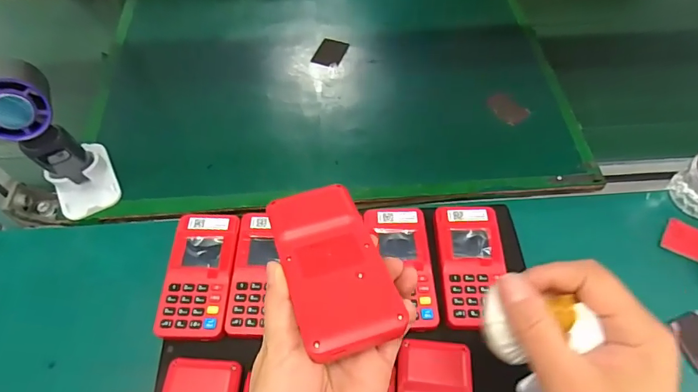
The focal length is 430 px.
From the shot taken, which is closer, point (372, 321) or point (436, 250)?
point (372, 321)

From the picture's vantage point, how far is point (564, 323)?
0.22 meters

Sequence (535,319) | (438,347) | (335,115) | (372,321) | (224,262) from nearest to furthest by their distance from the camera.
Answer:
(535,319) → (372,321) → (438,347) → (224,262) → (335,115)

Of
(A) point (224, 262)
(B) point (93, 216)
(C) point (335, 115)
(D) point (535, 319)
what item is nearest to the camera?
(D) point (535, 319)

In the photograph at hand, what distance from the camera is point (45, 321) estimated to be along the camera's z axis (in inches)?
16.61

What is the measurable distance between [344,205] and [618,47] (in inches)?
19.16

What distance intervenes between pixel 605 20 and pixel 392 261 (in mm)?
855

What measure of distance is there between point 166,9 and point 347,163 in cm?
40.0

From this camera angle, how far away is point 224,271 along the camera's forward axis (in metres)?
0.41

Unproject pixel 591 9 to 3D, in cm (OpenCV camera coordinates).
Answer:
(47.3, -36.5, 85.1)

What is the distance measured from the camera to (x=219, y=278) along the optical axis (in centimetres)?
40.8

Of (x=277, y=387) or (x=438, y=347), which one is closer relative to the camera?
(x=277, y=387)

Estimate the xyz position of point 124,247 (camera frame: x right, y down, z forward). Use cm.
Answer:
(-24.3, 5.6, 46.7)

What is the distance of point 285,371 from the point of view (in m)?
0.23

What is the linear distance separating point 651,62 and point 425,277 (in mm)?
429

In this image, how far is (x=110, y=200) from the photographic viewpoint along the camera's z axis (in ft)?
1.54

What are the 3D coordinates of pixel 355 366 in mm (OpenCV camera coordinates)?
(4, 102, 259)

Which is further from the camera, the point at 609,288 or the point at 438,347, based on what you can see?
the point at 438,347

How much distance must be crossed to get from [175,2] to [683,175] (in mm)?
720

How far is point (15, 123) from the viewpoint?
0.36 meters

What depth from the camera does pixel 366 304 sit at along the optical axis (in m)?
0.26

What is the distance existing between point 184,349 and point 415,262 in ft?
0.74

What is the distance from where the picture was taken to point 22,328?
41.4cm
